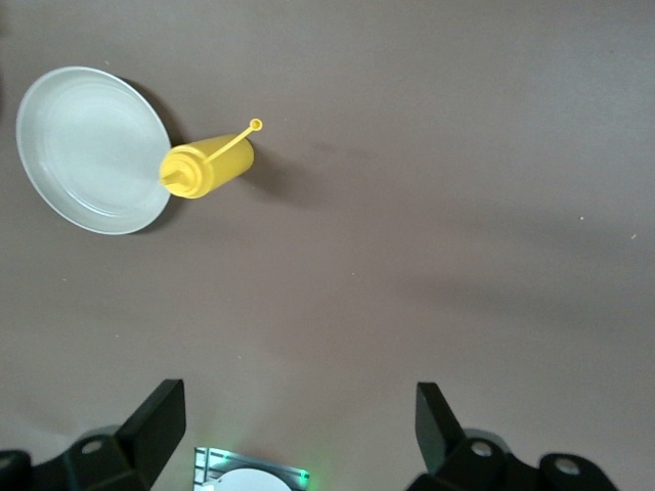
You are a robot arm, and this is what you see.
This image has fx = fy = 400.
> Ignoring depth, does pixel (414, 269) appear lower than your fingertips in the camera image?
no
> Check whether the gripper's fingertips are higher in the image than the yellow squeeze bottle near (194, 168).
no
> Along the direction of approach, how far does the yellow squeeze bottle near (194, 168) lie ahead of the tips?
0.190 m
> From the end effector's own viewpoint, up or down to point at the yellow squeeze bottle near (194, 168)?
up
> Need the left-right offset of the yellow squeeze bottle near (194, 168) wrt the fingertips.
left: 0.103 m
